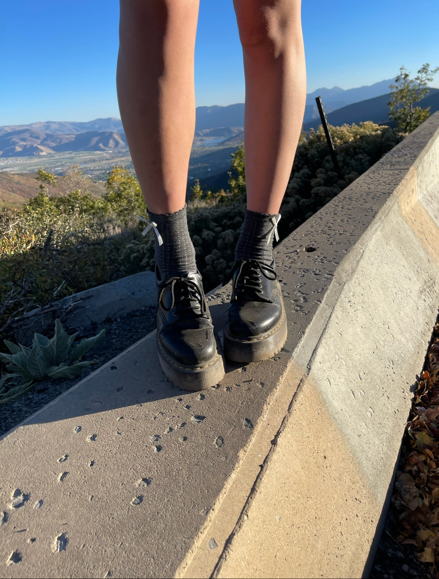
Q: How far back from the lens is the scuffed toe cap seen at [189, 343]? Reply in plain English.
A: Somewhere near 31.5 inches.
Q: How far back from the lens is the black leather shoe seen at [187, 334]? Reply in plain English.
A: Somewhere near 32.2 inches.
Q: How far back from the lens is point [156, 469]? Reply in plain English.
A: Somewhere near 27.1 inches.
Q: How far back from the lens is the grey ribbed sock seen at [173, 245]? Reply in plain English.
A: Somewhere near 35.2 inches.
Q: How far back from the lens is point [18, 464]? Reply in plain English.
A: Somewhere near 28.2 inches.
Q: How far back from the lens is point [327, 437]? Reply in plain English.
A: Somewhere near 30.3 inches.
Q: Work out how far point [128, 411] is from the camera's viewpoint. Reply in plain English.
A: Approximately 31.0 inches.
Q: Quick check: how far is the scuffed toe cap seen at [189, 343] from the black leather shoe seen at [187, 334]? Reply in plain English.
A: That's roughly 0.9 inches.
